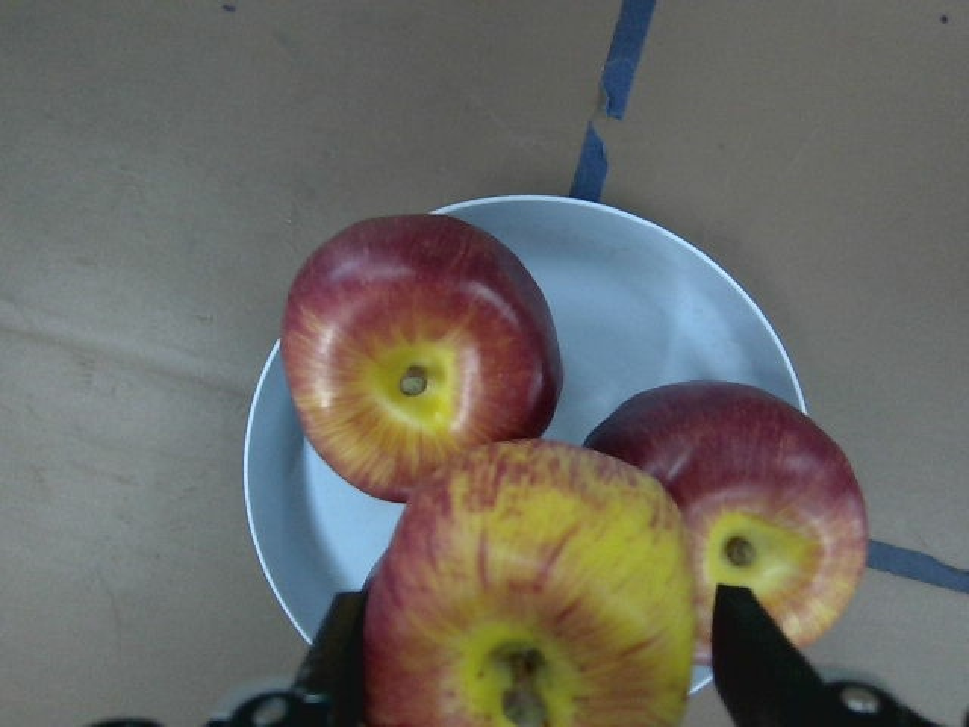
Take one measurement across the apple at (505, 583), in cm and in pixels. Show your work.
True size ≈ 6.1 cm
Opposite edges: (371, 583), (694, 583)
Size in the image = 694 - 371 = 323 px
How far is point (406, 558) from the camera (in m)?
0.129
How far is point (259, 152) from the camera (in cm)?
23.2
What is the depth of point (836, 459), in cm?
17.9
